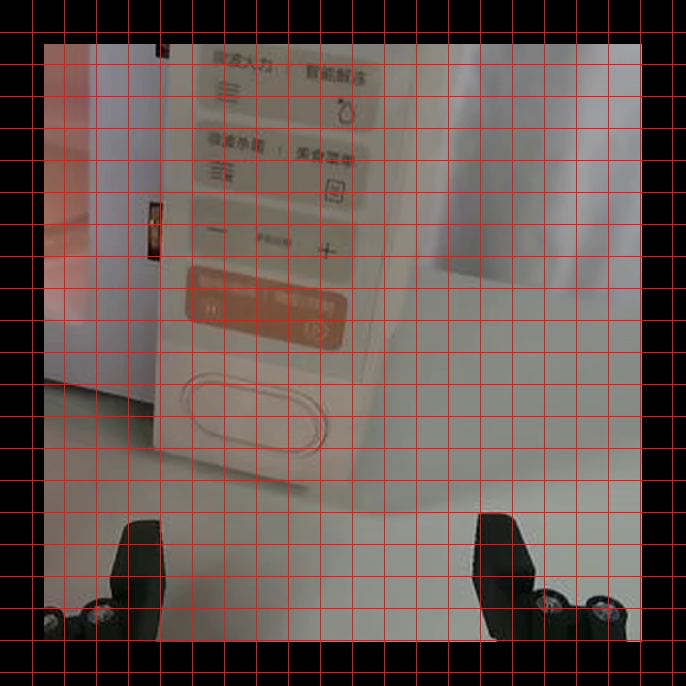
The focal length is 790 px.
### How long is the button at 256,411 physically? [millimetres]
approx. 58 millimetres

